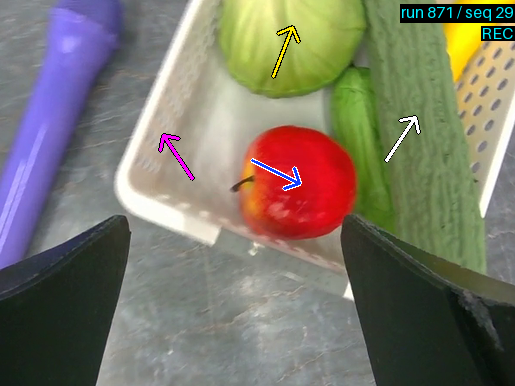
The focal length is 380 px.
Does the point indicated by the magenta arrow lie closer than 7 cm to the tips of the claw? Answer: nope
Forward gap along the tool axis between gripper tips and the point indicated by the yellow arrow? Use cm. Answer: 12.8
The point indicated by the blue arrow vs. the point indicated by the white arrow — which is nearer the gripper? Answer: point indicated by the blue arrow
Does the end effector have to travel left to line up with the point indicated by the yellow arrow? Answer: nope
